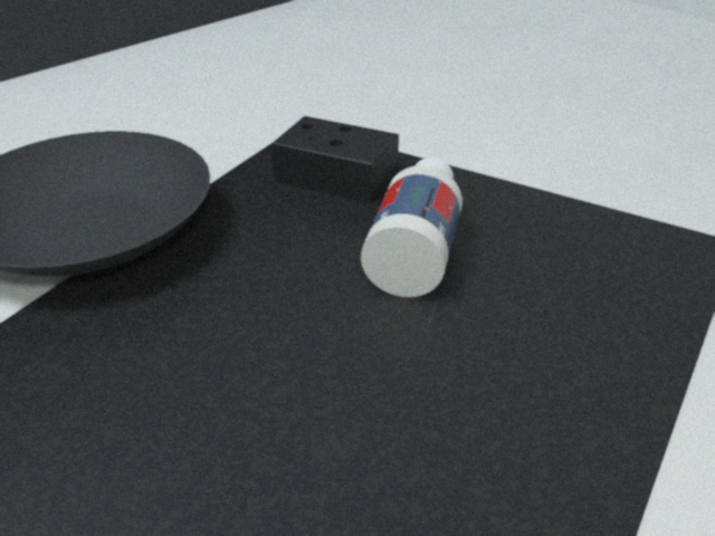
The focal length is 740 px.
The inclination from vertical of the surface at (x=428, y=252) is 0°.
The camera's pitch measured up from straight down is 54°.
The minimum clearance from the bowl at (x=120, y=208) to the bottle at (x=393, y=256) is 0.118 metres.
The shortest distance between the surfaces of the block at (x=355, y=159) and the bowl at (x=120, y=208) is 0.055 metres.
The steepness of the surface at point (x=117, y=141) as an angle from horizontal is 54°.
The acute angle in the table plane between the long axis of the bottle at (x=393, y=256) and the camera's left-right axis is 76°.
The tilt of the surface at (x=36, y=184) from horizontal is 35°.
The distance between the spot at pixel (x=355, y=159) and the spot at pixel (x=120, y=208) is 0.182 metres.
